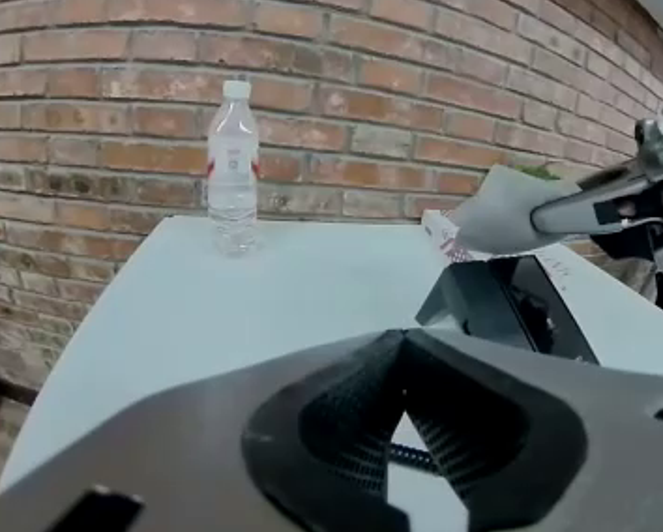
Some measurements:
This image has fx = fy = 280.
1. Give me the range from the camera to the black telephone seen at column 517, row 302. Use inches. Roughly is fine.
Approximately 9 inches.
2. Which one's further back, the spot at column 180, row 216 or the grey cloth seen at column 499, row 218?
The spot at column 180, row 216.
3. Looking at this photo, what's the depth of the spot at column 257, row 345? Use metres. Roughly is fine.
Approximately 0.28 metres.
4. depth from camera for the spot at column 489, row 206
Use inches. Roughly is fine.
Approximately 9 inches.
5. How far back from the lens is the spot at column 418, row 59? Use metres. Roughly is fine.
Approximately 0.38 metres.
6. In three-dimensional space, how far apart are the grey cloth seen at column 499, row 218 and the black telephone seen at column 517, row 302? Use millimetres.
Approximately 80 millimetres.
